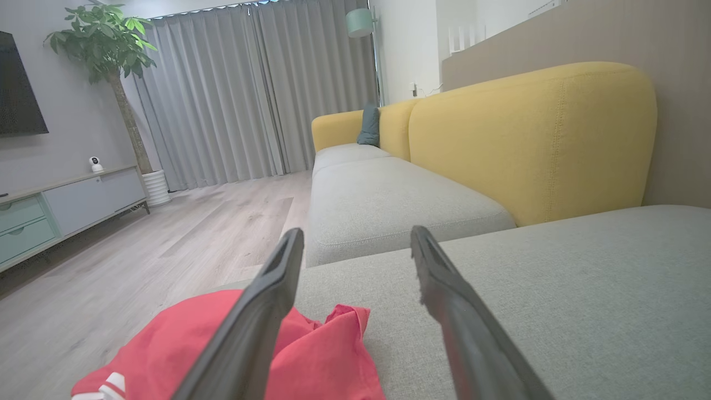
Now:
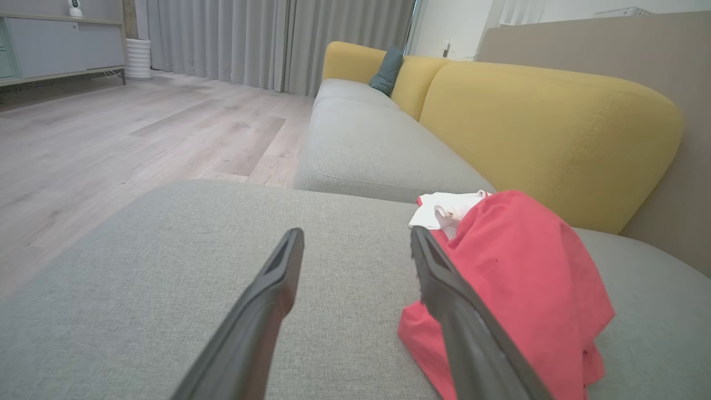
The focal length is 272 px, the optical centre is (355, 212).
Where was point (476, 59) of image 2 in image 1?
[442, 89]
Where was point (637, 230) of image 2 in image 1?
[658, 196]
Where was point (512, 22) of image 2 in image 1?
[461, 47]
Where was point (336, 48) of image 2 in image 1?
[319, 122]
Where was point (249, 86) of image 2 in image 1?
[255, 179]
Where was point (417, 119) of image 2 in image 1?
[408, 159]
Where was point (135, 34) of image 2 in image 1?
[149, 169]
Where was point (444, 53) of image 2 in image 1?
[414, 93]
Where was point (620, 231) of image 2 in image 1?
[641, 202]
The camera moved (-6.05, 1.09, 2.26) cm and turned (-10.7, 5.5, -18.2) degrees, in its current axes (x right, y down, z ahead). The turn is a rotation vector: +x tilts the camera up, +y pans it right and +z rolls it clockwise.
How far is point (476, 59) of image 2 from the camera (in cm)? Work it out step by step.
Match in image 1: (442, 89)
Lens distortion: small
Corrected for the turn = (442, 89) rotated by (10.7, -5.5, 18.2) degrees = (465, 61)
Disparity in x = 465 - 476 = -11 px
Pixels from centre = 465 - 355 = 110 px
Depth = (focal length * move right - pixels from centre * move ahead) / disparity = (272 * (-6.05) - 110 * 2.26) / (-11) = (-1645.6 - 248.6) / (-11) = -1894.2 / (-11) = 172.2 cm
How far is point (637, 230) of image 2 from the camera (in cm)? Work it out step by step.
Match in image 1: (658, 196)
Lens distortion: too large to triangulate
Estimated depth ≈ 70.3 cm
